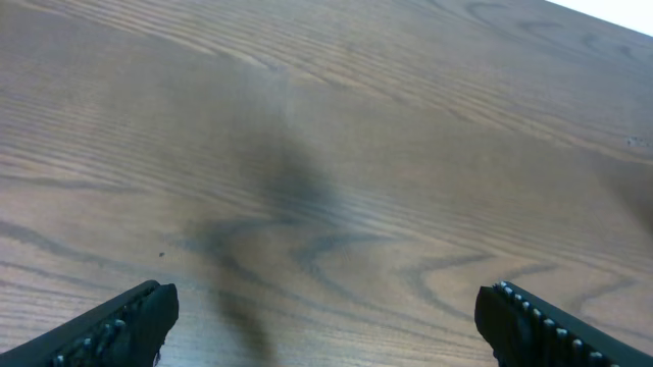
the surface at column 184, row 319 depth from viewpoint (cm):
26.8
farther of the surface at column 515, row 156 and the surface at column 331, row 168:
surface at column 515, row 156
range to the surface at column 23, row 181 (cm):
28.1
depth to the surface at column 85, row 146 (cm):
30.6
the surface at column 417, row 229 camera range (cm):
35.5
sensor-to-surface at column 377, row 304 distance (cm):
31.2
